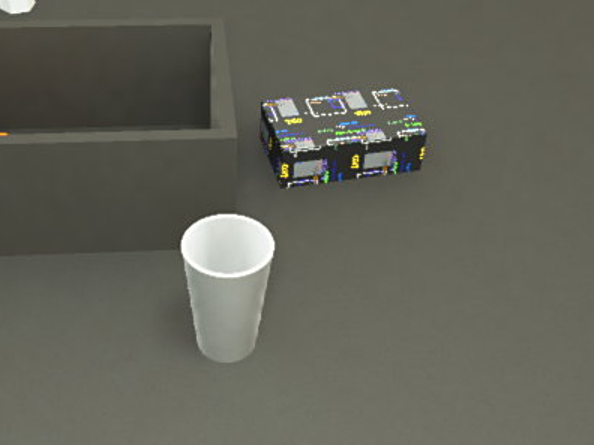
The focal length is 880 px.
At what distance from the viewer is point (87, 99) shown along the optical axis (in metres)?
0.88

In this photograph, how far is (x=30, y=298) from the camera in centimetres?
72.2

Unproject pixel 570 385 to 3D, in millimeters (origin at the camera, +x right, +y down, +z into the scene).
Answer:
(209, 125, 691)

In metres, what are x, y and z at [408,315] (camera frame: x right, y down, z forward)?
(0.092, 0.077, 0.736)

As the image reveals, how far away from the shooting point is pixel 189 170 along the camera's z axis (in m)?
0.72

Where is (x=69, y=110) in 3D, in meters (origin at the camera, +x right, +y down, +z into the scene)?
(-0.231, -0.114, 0.886)

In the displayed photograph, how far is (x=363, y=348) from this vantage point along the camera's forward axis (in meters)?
0.70

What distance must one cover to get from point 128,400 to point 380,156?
13.79 inches

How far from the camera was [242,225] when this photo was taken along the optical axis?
66.0 centimetres

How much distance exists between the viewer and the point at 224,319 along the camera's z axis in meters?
0.65

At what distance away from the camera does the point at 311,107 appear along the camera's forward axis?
0.88 meters

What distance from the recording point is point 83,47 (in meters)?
0.84

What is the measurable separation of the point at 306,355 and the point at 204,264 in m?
0.11

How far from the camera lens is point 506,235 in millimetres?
818
